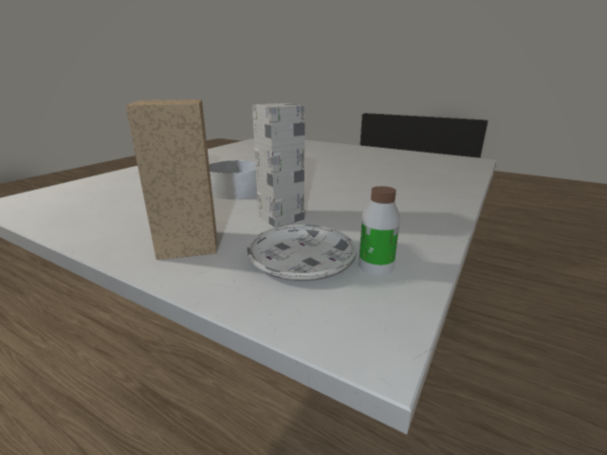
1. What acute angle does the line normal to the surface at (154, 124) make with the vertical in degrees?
90
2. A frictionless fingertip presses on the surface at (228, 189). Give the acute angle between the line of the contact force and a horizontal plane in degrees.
3
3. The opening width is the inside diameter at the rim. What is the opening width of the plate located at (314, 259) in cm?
14.4
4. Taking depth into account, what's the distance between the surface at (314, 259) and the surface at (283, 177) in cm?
15.6
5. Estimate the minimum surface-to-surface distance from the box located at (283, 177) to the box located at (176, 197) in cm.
8.8
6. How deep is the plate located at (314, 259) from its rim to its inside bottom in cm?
1.5
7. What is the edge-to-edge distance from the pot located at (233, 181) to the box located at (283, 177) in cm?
10.7
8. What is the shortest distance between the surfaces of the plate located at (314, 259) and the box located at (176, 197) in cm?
4.8
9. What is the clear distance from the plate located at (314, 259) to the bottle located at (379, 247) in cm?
0.5
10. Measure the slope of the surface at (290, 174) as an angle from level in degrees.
90
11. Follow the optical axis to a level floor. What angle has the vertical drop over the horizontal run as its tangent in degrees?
24
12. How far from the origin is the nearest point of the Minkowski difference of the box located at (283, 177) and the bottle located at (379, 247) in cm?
16.5
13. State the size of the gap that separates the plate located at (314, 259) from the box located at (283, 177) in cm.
3.6
